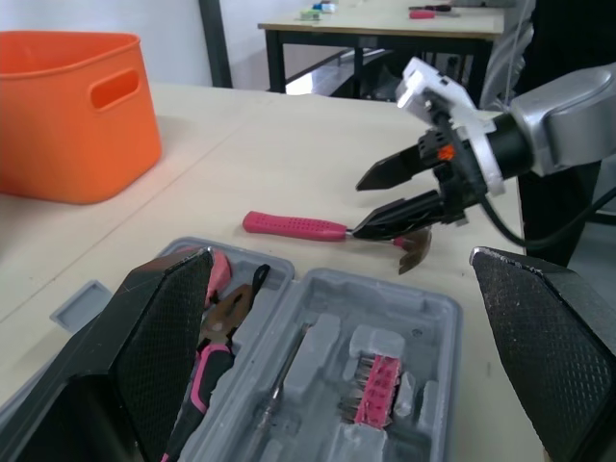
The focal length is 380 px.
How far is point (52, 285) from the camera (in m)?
0.335
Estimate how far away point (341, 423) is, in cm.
21.3
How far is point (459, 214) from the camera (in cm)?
29.0
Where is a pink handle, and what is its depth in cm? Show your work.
Position in the image: (302, 228)
Edges: (244, 220), (346, 233)
Size in pixels = √((346 − 244)² + (233 − 220)²) = 103 px
Real size ≈ 10.2 cm
Depth = focal length × real size ÷ size in pixels = 380 × 10.2 ÷ 103 = 37.6 cm
